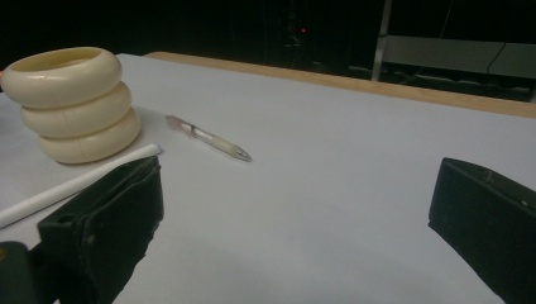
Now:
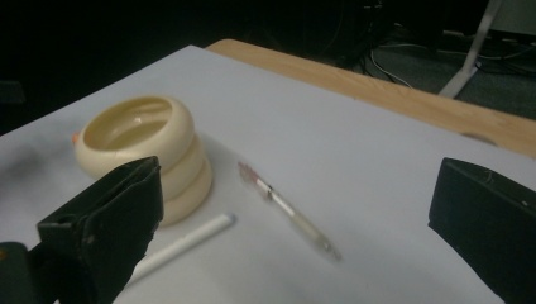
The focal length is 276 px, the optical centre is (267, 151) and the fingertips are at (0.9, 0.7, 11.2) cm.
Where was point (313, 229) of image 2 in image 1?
[227, 143]
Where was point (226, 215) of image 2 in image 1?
[154, 144]
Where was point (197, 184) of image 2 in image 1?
[125, 123]
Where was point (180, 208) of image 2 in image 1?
[108, 142]
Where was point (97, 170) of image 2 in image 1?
[26, 90]
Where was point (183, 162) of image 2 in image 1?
[108, 99]
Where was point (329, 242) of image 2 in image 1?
[242, 149]
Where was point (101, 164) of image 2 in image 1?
[31, 85]
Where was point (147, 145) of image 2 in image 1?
[73, 71]
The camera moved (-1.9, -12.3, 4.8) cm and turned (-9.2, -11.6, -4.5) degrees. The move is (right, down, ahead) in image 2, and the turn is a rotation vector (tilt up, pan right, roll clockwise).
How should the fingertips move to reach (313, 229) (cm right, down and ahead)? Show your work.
Same point in image 1: (227, 143)
Lens distortion: small
Corrected for the turn = (227, 143) rotated by (9.2, 11.6, 4.5) degrees = (286, 97)
Shift in y = 97 - 229 = -132 px
Pixels from centre = 97 - 151 = -54 px
Depth = (focal length · move down - pixels from centre · move ahead) / shift = (276 · (-12.3) - (-54) · 4.8) / (-132) = (-3394.8 - (-259.2)) / (-132) = -3135.6 / (-132) = 23.8 cm
Right of the camera = (x - centre x) · depth / focal length = (313 - 267) · 23.8 / 276 = 4.0 cm
Down from the camera = (y - centre y) · depth / focal length = (229 - 151) · 23.8 / 276 = 6.7 cm
From the fingertips = (right, down, depth) - fingertips = (4.0, 6.7, 23.8) - (0.9, 0.7, 11.2) = (3.1, 6.0, 12.6) cm
Between the fingers? no
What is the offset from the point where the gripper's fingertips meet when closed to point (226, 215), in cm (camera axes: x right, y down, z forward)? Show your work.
Same point in image 1: (154, 144)
Lens distortion: small
Corrected for the turn = (154, 144) rotated by (9.2, 11.6, 4.5) degrees = (216, 94)
Shift in y = 94 - 215 = -121 px
Pixels from centre = 94 - 151 = -57 px
Depth = (focal length · move down - pixels from centre · move ahead) / shift = (276 · (-12.3) - (-57) · 4.8) / (-121) = (-3394.8 - (-273.6)) / (-121) = -3121.2 / (-121) = 25.8 cm
Right of the camera = (x - centre x) · depth / focal length = (226 - 267) · 25.8 / 276 = -3.8 cm
Down from the camera = (y - centre y) · depth / focal length = (215 - 151) · 25.8 / 276 = 6.0 cm
From the fingertips = (right, down, depth) - fingertips = (-3.8, 6.0, 25.8) - (0.9, 0.7, 11.2) = (-4.7, 5.3, 14.6) cm
Between the fingers? no
